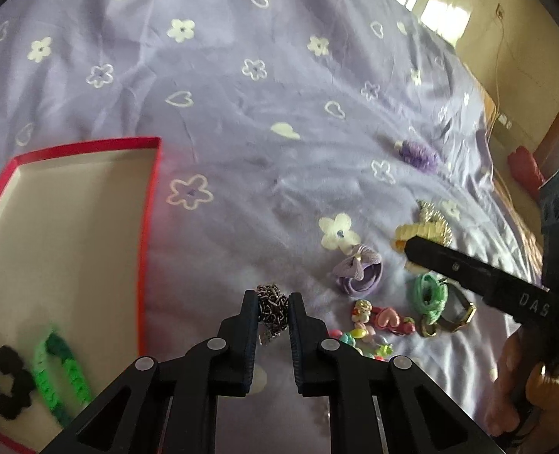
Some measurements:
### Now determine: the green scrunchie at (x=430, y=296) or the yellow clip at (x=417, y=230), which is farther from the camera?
green scrunchie

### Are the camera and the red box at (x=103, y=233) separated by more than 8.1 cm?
Yes.

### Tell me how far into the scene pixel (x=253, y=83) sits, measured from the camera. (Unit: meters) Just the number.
0.325

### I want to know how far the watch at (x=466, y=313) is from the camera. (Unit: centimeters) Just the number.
18.0

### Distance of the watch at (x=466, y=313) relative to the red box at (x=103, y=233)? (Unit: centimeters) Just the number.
35.5

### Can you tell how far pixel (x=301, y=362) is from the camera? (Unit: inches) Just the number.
2.8

